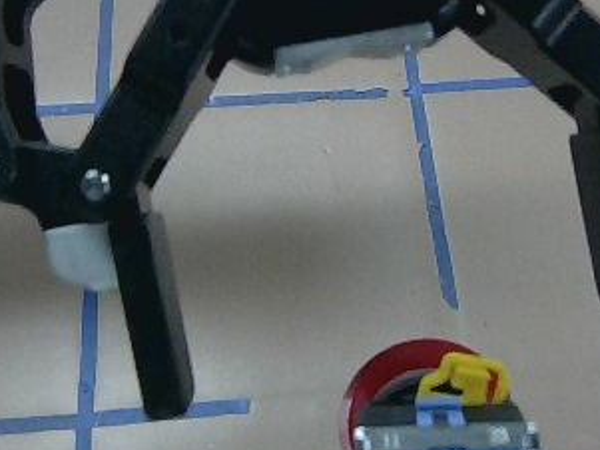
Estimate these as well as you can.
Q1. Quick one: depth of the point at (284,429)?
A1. approximately 23.0 in

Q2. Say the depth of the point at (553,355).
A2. approximately 23.7 in

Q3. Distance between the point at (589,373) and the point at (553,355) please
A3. approximately 1.0 in

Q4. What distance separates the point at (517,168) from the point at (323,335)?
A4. approximately 7.6 in

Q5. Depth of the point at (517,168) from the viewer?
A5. approximately 26.5 in

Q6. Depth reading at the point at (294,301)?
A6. approximately 24.7 in

